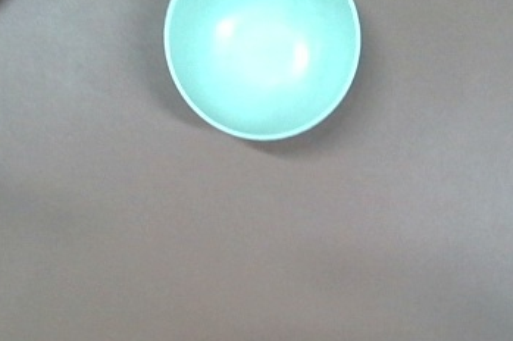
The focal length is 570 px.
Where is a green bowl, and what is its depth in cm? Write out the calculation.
Location: (260, 22)
Edges: (165, 38), (359, 38)
Size in pixels = 359 - 165 = 194 px
True size ≈ 13.4 cm
Distance from the camera = focal length · true size / size in pixels = 570 · 13.4 / 194 = 39.4 cm
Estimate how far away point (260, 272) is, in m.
0.473
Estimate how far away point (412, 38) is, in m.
0.450
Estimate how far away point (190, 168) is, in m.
0.458
